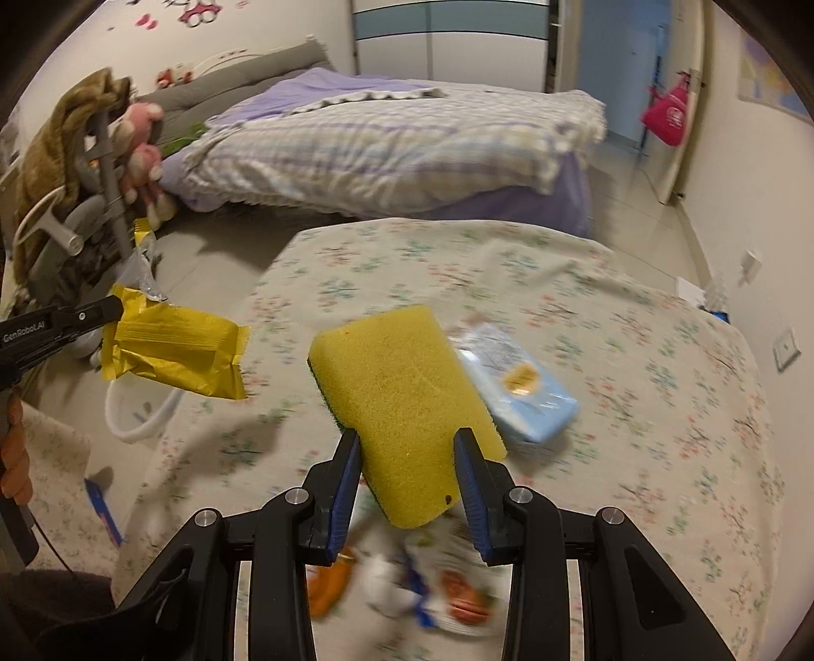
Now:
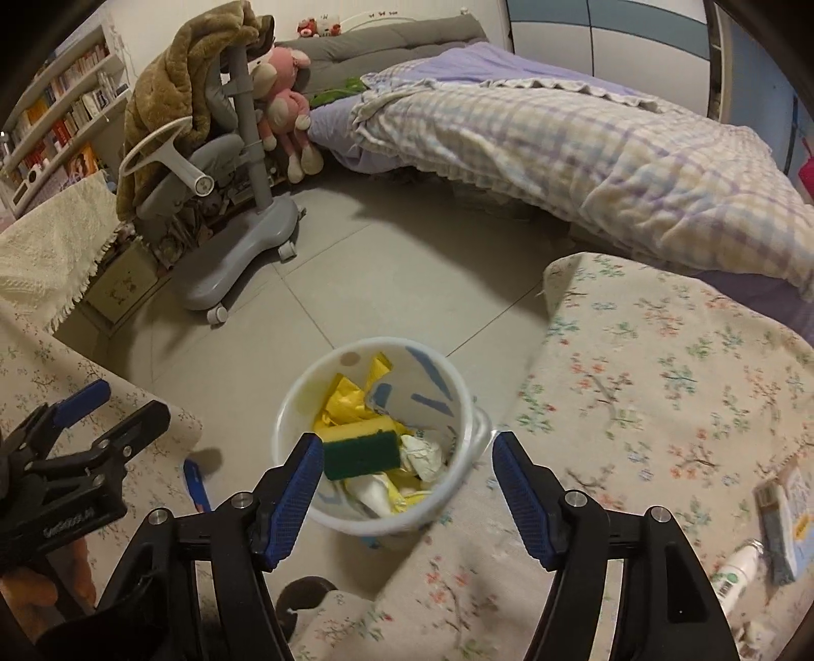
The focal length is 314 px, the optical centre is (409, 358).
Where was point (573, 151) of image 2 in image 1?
[320, 156]
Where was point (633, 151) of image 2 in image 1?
[362, 138]
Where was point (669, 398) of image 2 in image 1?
[322, 306]
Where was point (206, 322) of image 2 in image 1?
[91, 366]
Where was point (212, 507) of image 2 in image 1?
[112, 515]
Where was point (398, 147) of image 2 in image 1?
[218, 186]
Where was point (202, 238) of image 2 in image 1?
[83, 293]
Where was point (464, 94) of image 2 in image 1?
[259, 130]
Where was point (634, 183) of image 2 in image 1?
[360, 164]
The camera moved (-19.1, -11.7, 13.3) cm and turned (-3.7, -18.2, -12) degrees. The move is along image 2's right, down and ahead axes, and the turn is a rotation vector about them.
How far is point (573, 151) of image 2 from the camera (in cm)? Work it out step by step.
In image 1: (320, 156)
Lens distortion: too large to triangulate
Estimated depth ~ 37.9 cm
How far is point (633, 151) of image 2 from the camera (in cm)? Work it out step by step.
In image 1: (362, 138)
Lens distortion: too large to triangulate
Estimated depth ~ 30.7 cm
